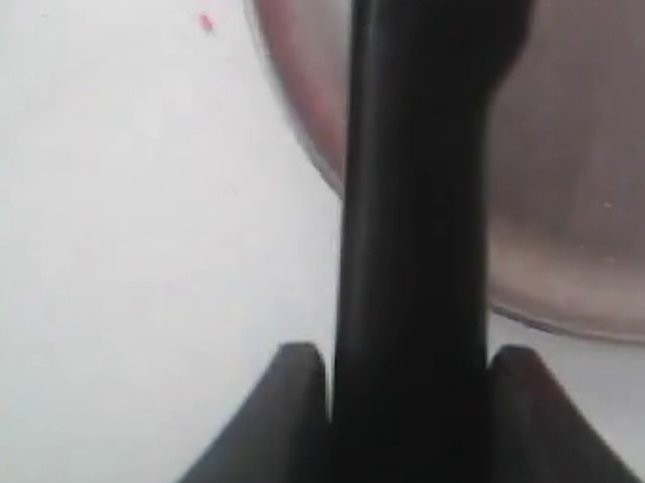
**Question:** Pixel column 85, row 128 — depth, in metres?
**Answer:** Maybe 0.345 metres.

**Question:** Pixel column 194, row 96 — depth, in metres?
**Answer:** Maybe 0.339 metres.

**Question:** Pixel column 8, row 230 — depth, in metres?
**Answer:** Maybe 0.348 metres.

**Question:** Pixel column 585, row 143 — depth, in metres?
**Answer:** Maybe 0.309 metres.

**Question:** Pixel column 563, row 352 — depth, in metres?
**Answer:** Maybe 0.312 metres.

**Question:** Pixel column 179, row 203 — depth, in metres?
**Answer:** Maybe 0.338 metres.

